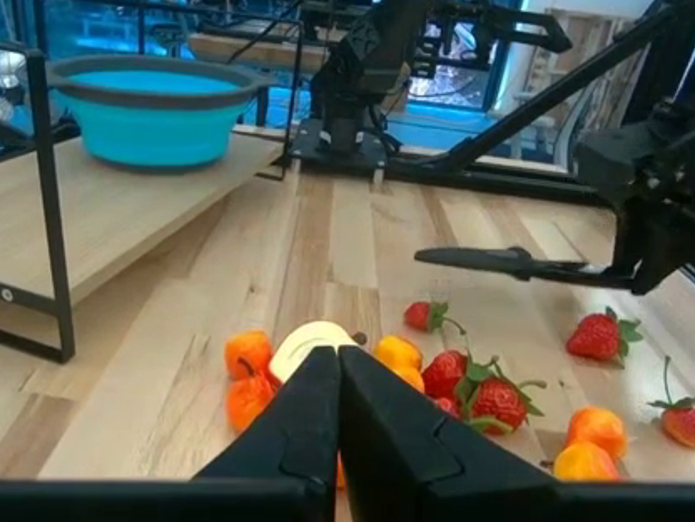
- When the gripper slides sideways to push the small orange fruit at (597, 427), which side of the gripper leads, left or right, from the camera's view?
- Right
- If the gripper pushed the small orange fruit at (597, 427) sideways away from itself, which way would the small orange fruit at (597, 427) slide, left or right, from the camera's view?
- Right
